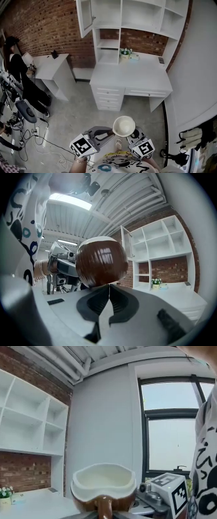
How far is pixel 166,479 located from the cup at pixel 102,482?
5.9 inches
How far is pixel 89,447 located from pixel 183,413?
57.9 inches
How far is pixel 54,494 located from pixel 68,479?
18.5 inches
